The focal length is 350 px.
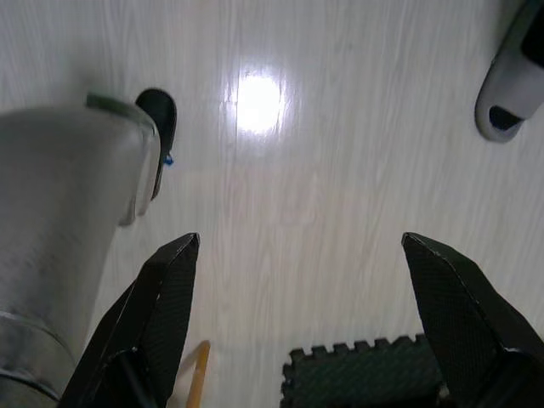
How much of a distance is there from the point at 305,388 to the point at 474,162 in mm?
600

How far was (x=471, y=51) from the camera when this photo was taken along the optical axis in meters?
0.600

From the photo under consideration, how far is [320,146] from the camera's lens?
615 mm

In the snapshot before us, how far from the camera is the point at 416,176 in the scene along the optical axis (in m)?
0.663

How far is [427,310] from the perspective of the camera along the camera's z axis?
96 millimetres

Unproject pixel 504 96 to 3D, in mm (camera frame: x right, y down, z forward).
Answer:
(399, -178, 590)

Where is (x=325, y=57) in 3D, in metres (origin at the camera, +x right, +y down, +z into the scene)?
(0.088, -0.234, 0.566)

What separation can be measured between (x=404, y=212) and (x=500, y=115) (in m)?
0.238

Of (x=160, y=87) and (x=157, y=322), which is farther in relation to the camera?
(x=160, y=87)

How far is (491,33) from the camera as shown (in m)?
0.593

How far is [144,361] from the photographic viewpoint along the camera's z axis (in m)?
0.067

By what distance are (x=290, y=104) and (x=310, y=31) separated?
0.116m

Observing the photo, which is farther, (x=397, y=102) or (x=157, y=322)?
(x=397, y=102)

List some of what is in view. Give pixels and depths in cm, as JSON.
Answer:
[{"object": "dark foam mat", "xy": [357, 370], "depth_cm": 78.1}, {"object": "slipper", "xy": [510, 94], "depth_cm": 58.4}]

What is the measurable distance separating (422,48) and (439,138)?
0.541ft

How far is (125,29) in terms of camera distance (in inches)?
20.19

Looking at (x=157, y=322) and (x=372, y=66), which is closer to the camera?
(x=157, y=322)

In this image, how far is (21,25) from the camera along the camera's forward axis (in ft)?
1.630
